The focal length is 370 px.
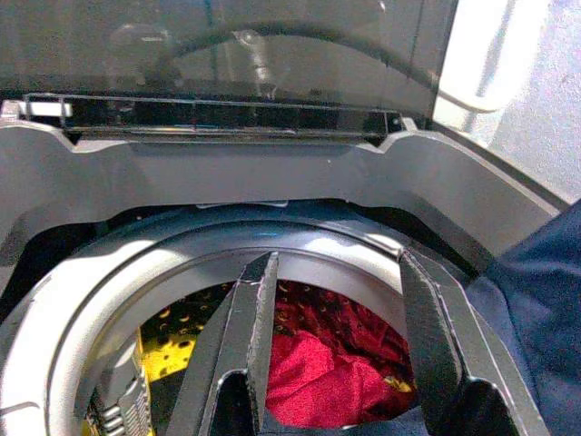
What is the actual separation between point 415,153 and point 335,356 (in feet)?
1.316

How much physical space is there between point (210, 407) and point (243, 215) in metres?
0.355

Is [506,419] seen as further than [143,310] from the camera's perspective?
No

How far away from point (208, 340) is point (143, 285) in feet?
1.123

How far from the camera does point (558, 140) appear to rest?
2.046 feet

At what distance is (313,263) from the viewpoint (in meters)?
0.482

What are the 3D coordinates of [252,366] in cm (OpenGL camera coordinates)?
(-0.8, -2.9, -7.1)

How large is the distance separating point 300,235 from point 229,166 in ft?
0.496

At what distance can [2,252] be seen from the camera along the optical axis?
0.809ft

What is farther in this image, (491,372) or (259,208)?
(259,208)

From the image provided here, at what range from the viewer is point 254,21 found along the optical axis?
1.048ft

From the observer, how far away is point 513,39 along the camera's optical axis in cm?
59.7

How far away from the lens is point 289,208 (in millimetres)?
443

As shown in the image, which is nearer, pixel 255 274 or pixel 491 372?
pixel 491 372

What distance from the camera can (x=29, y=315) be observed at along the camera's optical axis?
0.928 feet

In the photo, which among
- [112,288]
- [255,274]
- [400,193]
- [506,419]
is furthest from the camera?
[400,193]

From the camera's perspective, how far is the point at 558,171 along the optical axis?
625mm

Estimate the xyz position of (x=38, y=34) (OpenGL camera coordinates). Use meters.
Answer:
(-0.185, 0.133, -0.267)

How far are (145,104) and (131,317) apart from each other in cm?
22.0

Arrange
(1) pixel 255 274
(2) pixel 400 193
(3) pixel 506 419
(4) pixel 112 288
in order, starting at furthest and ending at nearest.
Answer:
(2) pixel 400 193, (4) pixel 112 288, (1) pixel 255 274, (3) pixel 506 419

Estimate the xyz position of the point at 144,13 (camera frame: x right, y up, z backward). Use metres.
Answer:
(-0.116, 0.159, -0.287)

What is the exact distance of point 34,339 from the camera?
275 mm

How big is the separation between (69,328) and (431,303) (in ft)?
1.035
